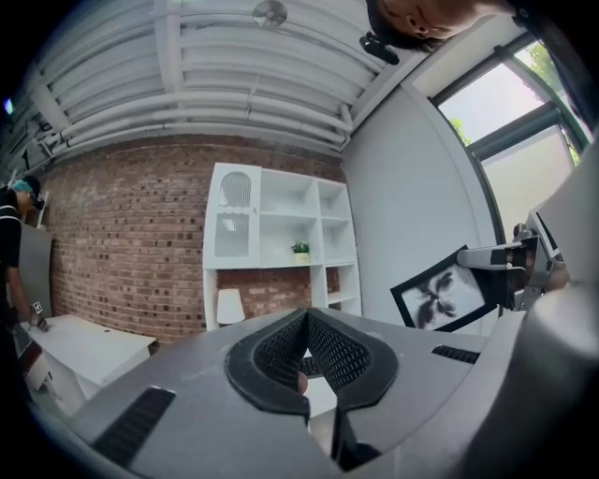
the small plant at column 300, row 248 camera range	102.3 cm
nearest pick (the spot at pixel column 285, row 254, the spot at pixel column 281, row 145)	the spot at pixel column 285, row 254
Euclidean the spot at pixel column 342, row 143–the small plant at column 300, row 248	125.8 cm
sensor-to-spot at pixel column 342, row 143 distance	136.7 cm
